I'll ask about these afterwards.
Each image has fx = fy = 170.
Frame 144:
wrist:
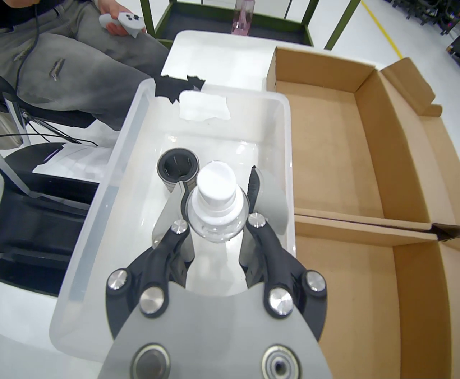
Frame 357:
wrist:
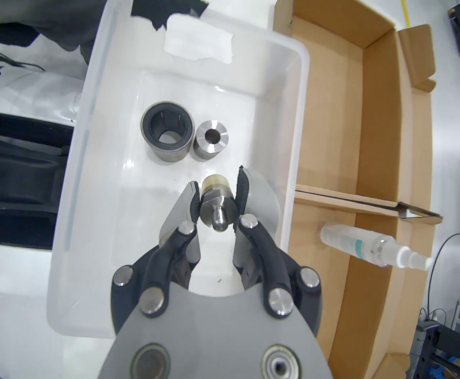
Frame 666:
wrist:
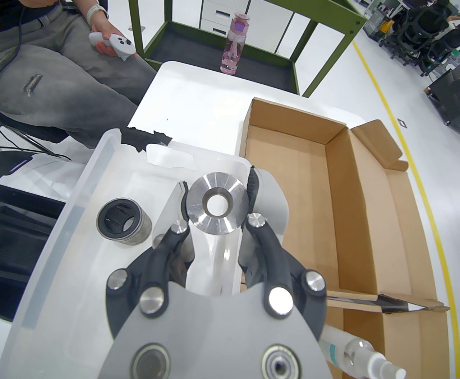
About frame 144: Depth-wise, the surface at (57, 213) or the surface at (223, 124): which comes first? surface at (223, 124)
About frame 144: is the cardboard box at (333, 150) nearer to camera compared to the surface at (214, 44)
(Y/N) Y
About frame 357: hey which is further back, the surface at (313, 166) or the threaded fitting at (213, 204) surface at (313, 166)
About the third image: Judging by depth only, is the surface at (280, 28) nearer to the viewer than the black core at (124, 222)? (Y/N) N
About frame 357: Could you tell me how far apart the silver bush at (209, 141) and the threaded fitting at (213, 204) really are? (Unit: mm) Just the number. 123
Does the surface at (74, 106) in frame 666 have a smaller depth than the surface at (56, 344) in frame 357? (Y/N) N
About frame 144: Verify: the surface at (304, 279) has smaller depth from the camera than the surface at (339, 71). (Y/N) Y
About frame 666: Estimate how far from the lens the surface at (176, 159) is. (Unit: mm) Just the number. 252
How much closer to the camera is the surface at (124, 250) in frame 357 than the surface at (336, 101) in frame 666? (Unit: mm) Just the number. 1356
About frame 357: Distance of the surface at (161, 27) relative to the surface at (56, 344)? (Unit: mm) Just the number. 428
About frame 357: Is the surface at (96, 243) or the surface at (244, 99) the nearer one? surface at (96, 243)
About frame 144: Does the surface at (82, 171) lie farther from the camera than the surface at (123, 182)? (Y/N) Y
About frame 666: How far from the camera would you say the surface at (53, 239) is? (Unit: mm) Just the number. 160
